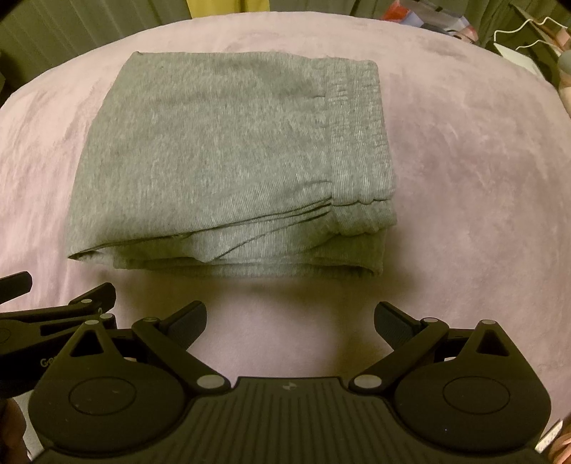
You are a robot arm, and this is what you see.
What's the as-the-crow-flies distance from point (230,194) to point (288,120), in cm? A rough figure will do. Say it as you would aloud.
Eight centimetres
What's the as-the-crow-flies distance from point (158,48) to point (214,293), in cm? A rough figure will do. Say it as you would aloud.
Thirty-nine centimetres
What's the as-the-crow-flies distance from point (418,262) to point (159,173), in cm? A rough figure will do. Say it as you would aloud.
Twenty-five centimetres
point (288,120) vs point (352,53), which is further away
Point (352,53)
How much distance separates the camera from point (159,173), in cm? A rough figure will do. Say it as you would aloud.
Twenty centimetres
